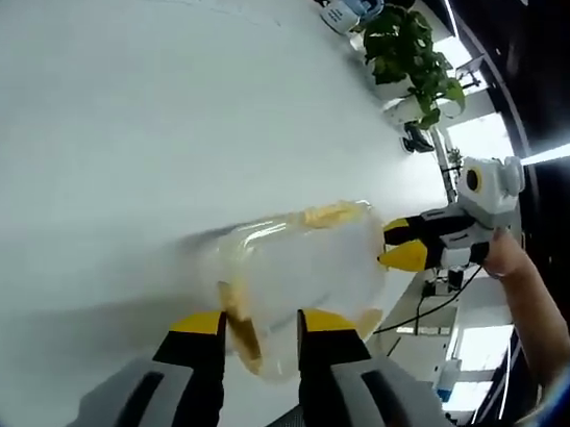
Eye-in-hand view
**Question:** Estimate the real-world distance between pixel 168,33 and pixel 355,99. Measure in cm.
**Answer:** Just about 38.7 cm.

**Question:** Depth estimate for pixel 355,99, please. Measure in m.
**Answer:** Somewhere near 0.418 m.

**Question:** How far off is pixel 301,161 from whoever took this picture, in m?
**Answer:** 0.262 m from the camera.

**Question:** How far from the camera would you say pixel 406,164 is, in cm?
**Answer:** Depth: 58.0 cm.

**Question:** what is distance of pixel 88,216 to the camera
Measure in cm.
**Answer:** Looks like 11.1 cm.

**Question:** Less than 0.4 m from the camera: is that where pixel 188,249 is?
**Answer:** Yes.

